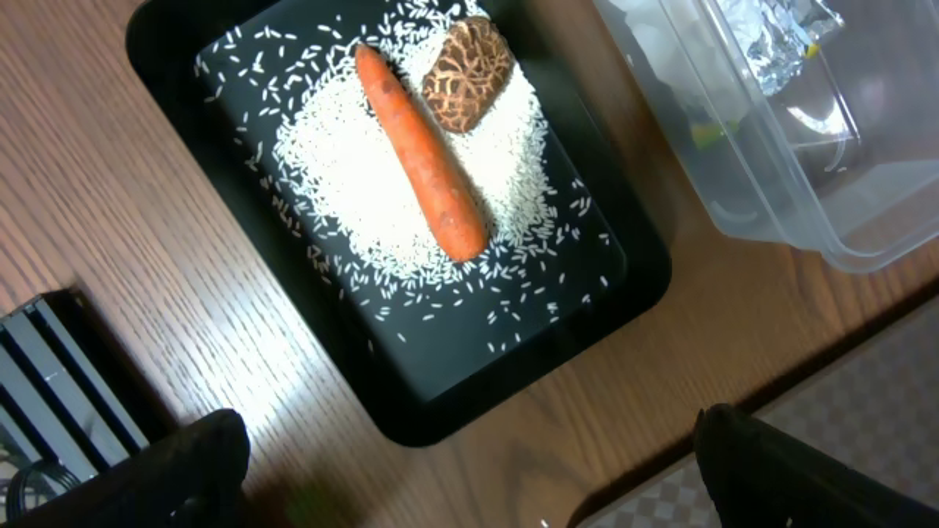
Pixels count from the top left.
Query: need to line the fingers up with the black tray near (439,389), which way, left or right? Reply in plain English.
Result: With the gripper as reference, the black tray near (439,389) sits to the left.
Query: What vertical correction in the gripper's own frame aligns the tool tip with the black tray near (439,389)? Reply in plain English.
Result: The up/down offset of the black tray near (439,389) from the tool axis, in the tool frame, is 12.9 cm down.
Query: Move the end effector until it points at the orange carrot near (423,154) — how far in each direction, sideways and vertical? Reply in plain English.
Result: Pointing the fingers straight at the orange carrot near (423,154) calls for a shift of 2.7 cm left and 1.1 cm up.
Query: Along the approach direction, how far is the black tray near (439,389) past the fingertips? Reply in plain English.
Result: Depth-wise, along the approach, the black tray near (439,389) lies in front of the fingers by 16.3 cm.
